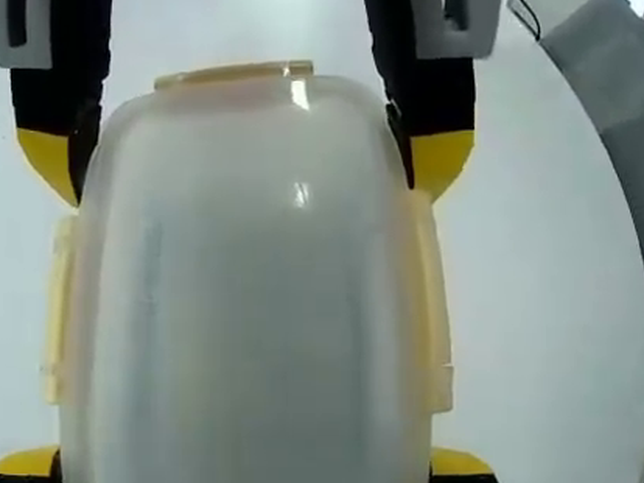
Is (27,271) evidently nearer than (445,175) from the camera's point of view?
No

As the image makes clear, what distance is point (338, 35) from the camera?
238mm

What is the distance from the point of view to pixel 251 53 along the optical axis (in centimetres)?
22.3

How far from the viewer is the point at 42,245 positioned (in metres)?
0.157

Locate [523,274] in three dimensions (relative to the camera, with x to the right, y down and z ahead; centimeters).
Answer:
(12.1, 1.4, 16.9)

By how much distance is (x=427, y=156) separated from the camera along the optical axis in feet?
0.311

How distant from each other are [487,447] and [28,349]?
27.0 centimetres

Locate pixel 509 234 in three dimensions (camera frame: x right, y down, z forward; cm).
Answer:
(11.5, -0.9, 17.7)

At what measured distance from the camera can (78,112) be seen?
0.236 ft

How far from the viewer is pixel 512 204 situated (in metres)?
0.186

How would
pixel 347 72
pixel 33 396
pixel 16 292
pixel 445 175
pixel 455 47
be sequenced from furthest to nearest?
pixel 347 72 → pixel 16 292 → pixel 33 396 → pixel 445 175 → pixel 455 47

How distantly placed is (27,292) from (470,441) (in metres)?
0.274

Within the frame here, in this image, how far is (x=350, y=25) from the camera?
24.6cm

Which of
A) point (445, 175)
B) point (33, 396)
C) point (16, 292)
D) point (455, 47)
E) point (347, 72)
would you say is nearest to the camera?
point (455, 47)

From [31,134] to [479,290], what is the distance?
0.671 feet

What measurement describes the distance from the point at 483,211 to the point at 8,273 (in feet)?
1.017

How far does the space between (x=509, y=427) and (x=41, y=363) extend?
268 mm

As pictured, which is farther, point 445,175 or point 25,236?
point 25,236

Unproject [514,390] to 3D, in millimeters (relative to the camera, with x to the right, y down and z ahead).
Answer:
(109, 72, 144)

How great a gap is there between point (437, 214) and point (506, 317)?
0.222 feet

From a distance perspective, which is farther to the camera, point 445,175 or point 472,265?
point 472,265

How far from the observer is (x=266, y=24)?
0.242m

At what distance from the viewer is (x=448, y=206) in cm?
17.9
